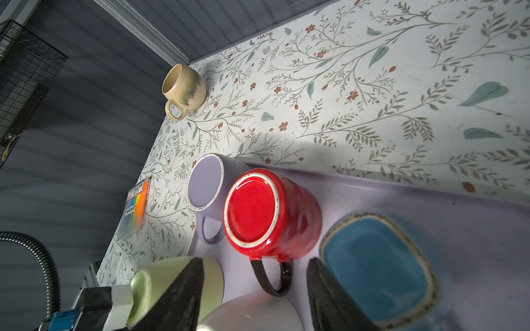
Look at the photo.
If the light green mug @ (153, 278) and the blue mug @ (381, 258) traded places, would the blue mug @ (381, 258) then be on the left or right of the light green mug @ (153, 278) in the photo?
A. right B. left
B
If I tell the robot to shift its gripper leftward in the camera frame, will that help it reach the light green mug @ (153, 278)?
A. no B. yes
B
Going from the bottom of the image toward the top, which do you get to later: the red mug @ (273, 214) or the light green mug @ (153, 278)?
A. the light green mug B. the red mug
B
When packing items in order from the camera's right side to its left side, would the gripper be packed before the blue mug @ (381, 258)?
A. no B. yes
A
